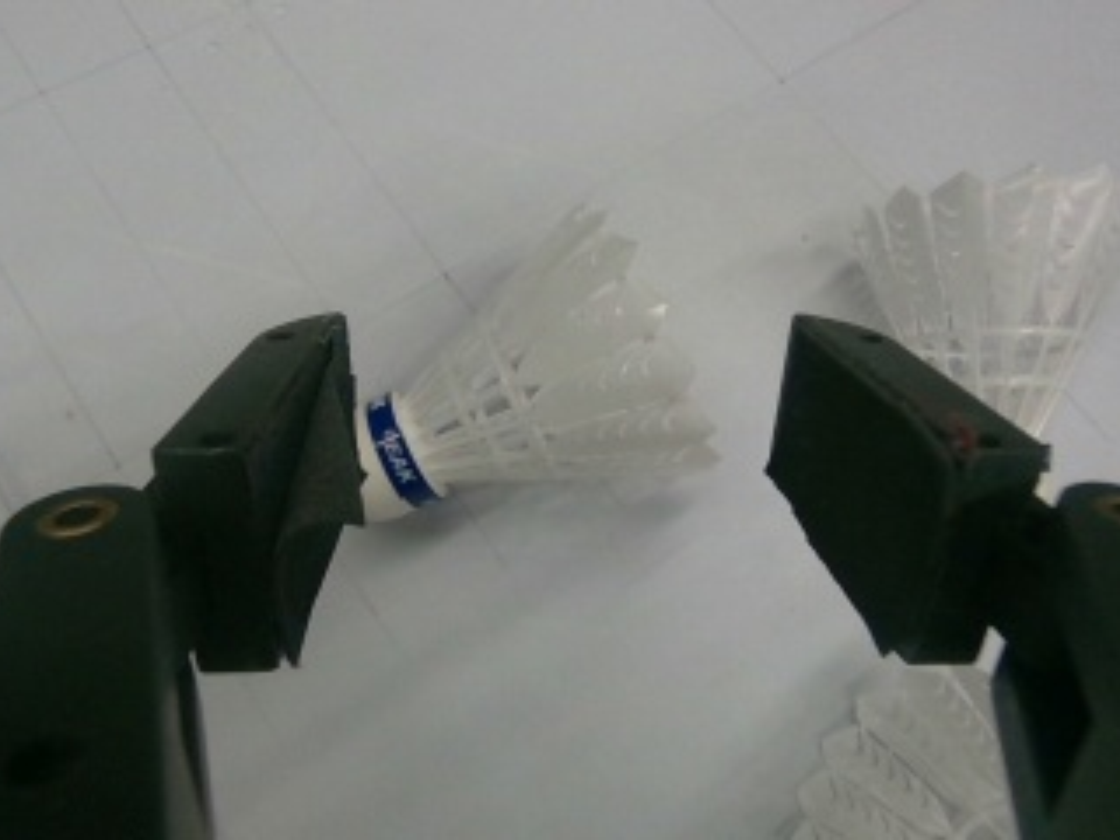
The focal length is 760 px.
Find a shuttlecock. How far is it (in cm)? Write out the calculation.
Location: (995, 257)
Endpoints: (886, 206), (1092, 310)
Apparent span = √((1092 - 886)² + (310 - 206)²) = 231 px
Real span ≈ 4.9 cm
Distance from the camera = focal length · real span / apparent span = 760 · 4.9 / 231 = 16.1 cm
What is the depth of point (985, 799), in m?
0.17
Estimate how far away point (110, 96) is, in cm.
20.4
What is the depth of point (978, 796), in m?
0.17
